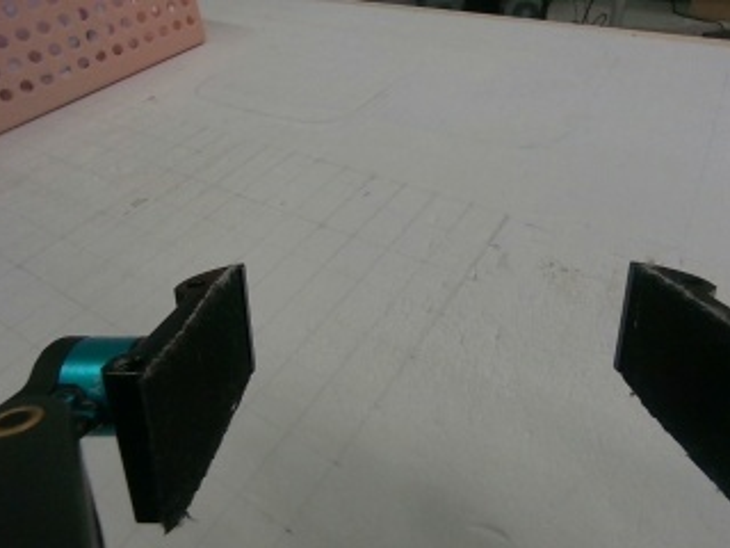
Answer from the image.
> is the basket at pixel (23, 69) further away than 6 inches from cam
yes
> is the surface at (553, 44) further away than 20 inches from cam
no
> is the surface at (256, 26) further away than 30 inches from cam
no
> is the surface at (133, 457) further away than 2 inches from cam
yes
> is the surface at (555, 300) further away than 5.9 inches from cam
yes
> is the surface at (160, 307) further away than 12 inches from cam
no
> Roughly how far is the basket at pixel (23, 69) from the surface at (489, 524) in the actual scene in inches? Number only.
16.3
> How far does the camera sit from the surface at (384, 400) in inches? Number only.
6.8
